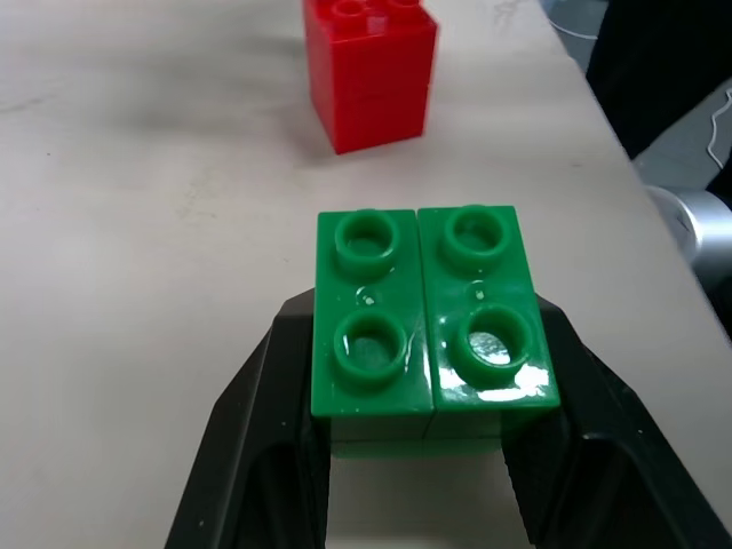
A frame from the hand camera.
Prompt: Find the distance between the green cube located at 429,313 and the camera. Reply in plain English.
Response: It's 6.8 cm away.

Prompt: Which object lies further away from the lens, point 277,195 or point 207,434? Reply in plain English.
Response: That's point 277,195.

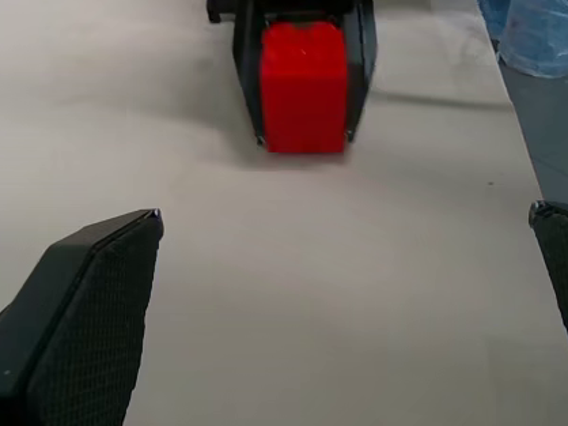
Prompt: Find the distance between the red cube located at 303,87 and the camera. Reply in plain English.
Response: It's 19.4 cm away.

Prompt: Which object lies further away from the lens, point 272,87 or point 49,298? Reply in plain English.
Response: That's point 272,87.

